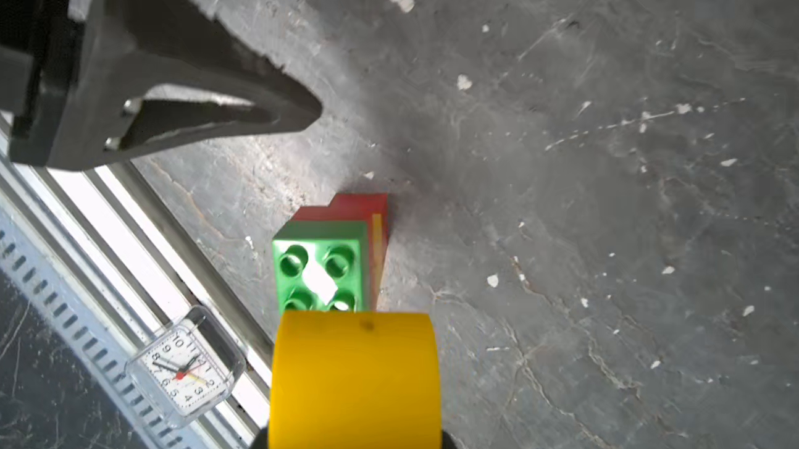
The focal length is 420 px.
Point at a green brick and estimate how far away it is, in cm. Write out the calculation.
Position in the image: (319, 251)
Endpoints: (274, 267), (368, 264)
Span in the image = sqrt((368 - 274)^2 + (267 - 264)^2) = 94 px
Real span: about 3.3 cm
Distance = focal length * real span / span in the image = 420 * 3.3 / 94 = 14.7 cm
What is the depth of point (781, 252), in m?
0.229
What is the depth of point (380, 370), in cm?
8.3
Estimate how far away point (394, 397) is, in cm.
8.1
